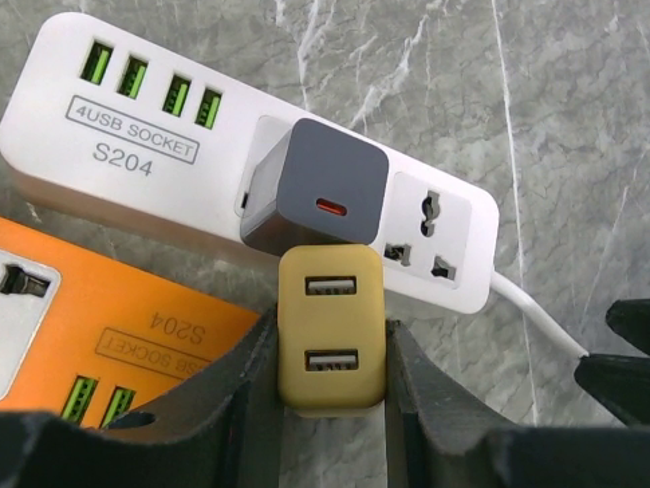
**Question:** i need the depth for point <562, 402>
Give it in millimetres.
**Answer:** 234 mm.

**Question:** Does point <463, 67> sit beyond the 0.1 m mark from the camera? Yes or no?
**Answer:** Yes.

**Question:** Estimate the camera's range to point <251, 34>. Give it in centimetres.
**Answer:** 20.3 cm.

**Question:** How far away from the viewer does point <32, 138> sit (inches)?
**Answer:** 5.5 in.

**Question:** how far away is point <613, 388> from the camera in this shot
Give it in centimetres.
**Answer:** 16.4 cm.

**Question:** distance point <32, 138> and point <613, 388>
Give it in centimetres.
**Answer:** 18.6 cm.

